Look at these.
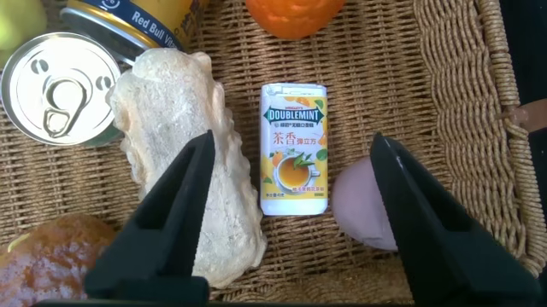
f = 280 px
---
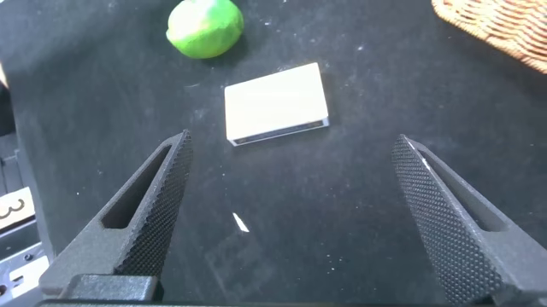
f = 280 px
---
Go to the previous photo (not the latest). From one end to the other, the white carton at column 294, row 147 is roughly 79 mm.
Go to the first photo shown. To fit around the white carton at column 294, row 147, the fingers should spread 40 mm.
